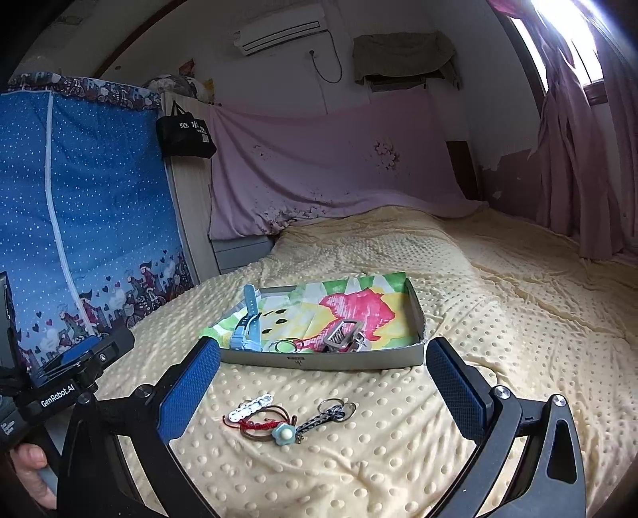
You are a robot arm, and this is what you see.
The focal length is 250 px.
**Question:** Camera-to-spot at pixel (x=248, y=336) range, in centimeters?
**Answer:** It's roughly 34.0 cm from the lens.

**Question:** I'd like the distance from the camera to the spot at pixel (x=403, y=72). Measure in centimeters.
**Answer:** About 124.0 cm.

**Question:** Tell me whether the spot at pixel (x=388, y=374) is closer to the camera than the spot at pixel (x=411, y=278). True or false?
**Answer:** True

